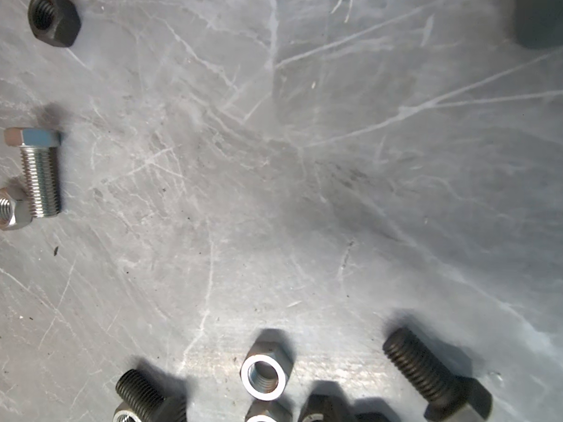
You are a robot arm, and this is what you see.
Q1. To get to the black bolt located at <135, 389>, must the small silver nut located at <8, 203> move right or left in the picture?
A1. Right

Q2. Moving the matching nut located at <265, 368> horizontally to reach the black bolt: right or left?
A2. Left

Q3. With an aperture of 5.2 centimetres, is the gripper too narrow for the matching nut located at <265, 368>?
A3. No

